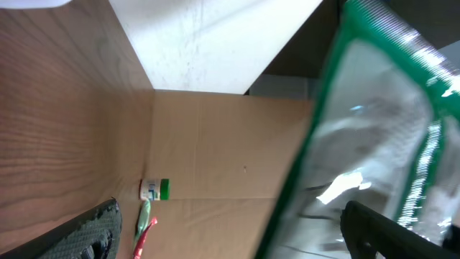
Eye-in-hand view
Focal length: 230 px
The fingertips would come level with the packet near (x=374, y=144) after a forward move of 4 cm.
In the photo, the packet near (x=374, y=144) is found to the right of the gripper.
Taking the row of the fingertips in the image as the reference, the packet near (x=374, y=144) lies above it.
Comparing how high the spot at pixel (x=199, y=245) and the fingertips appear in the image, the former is lower.
